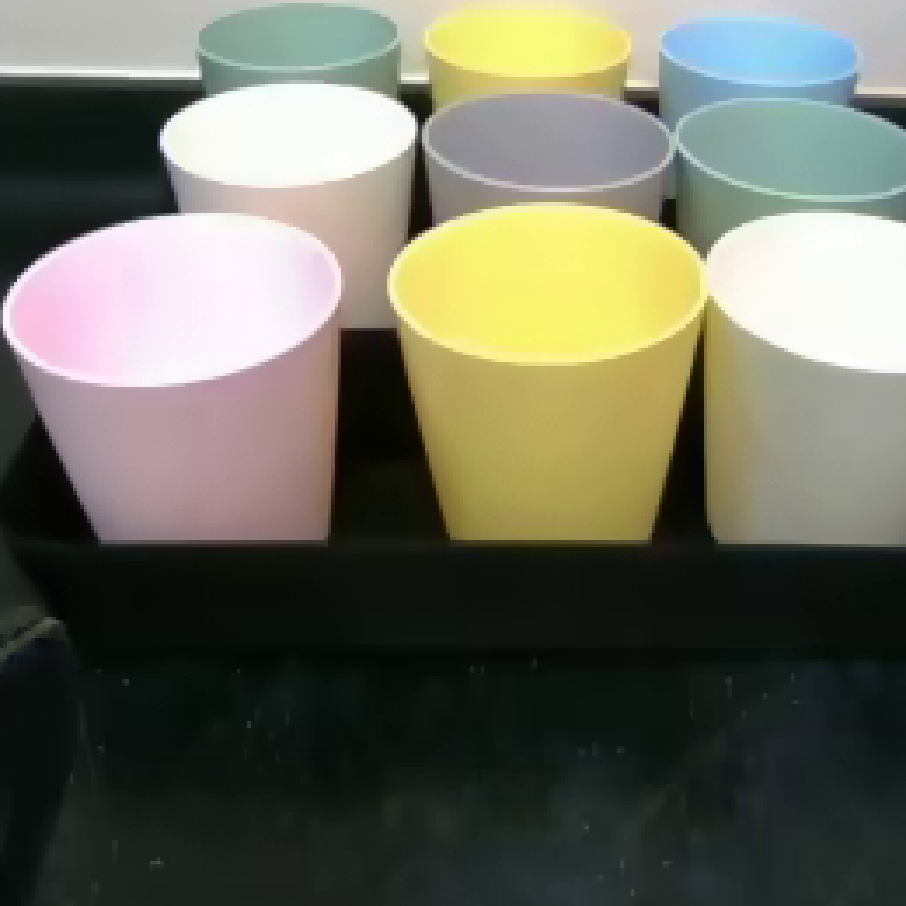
**Question:** Would denying that the white cup at [858, 311] is to the right of the yellow cup at [548, 294] be a mistake?
**Answer:** yes

**Question:** Suppose the pink cup at [169, 318] is rotated so it points at the white cup at [858, 311]. Does it then point left or right in the camera's view?
**Answer:** right

**Question:** Cutting the print down the middle and keeping only the left piece, would you still have most of the pink cup at [169, 318]?
**Answer:** yes

